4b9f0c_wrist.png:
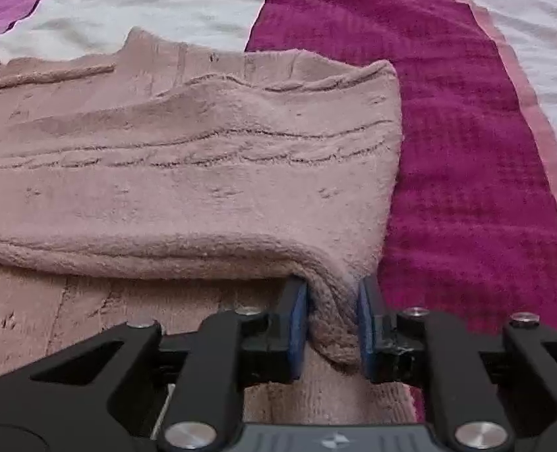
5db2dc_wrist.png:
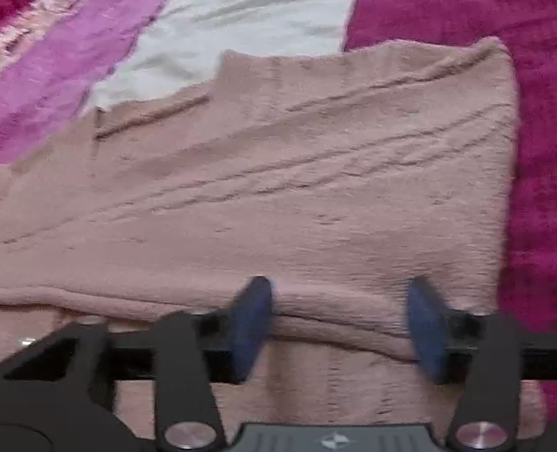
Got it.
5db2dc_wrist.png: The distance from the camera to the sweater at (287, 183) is 24cm.
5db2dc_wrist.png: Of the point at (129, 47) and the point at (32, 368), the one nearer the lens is the point at (32, 368).
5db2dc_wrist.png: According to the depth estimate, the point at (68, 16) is 95cm from the camera.
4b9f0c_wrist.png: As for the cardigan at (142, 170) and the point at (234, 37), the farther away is the point at (234, 37).
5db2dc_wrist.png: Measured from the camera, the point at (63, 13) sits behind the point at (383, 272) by 85cm.
